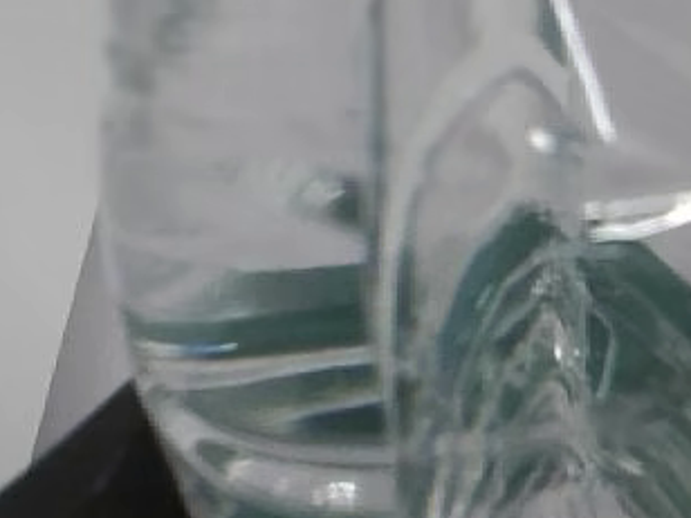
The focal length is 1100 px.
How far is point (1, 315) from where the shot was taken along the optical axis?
43.0cm

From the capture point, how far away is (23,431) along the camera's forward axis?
45.3 cm

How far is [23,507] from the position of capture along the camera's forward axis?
9.0 centimetres

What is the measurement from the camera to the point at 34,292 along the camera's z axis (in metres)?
0.448

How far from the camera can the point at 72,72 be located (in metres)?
0.450

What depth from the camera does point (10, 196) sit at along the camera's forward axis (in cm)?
42.5

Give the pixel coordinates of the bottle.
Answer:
(447, 216)
